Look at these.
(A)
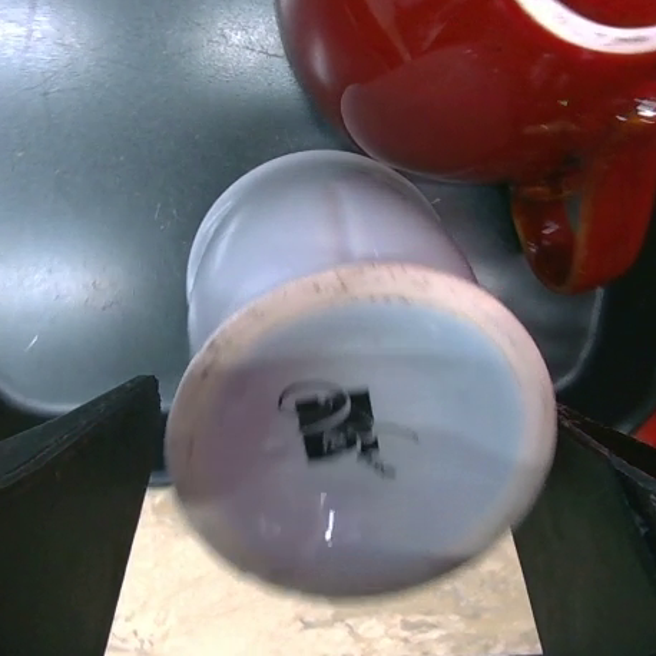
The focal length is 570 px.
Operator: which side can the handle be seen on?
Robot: right
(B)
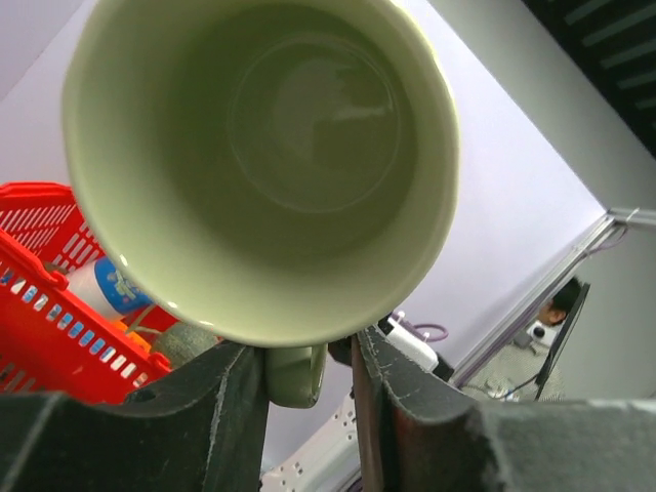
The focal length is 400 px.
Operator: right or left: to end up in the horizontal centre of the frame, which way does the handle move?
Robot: right
